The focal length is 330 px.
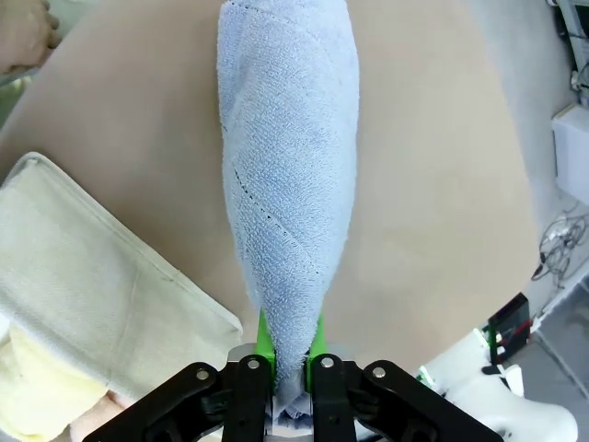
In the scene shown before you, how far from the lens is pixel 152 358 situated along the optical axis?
0.198 metres

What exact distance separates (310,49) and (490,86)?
0.223 metres

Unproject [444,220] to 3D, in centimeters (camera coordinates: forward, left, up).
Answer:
(33.3, -16.0, 0.8)

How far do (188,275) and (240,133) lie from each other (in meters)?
0.195

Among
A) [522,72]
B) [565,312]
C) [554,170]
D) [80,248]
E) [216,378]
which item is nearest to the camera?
[216,378]

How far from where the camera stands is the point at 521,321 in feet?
4.092

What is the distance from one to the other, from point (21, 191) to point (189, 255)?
0.515ft

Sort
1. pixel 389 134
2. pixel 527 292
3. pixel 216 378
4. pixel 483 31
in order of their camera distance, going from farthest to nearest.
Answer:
pixel 527 292, pixel 483 31, pixel 389 134, pixel 216 378

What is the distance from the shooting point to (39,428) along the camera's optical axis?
202mm

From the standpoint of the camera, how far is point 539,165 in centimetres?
147.9

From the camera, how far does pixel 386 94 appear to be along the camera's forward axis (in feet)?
0.827

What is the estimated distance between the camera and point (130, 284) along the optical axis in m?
0.226

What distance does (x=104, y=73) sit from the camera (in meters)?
0.198

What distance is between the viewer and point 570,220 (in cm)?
176.3

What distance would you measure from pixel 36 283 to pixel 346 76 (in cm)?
20.2

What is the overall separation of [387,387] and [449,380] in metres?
0.600

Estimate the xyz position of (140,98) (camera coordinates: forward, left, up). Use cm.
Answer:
(21.5, 11.3, 9.5)

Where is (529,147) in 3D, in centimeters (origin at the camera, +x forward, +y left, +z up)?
(140.8, -122.8, 42.0)

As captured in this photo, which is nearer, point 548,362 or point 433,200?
point 433,200

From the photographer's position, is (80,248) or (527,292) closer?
(80,248)

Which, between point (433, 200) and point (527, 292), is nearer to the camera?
point (433, 200)

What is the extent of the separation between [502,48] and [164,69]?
5.018ft

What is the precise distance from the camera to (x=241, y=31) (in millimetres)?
155
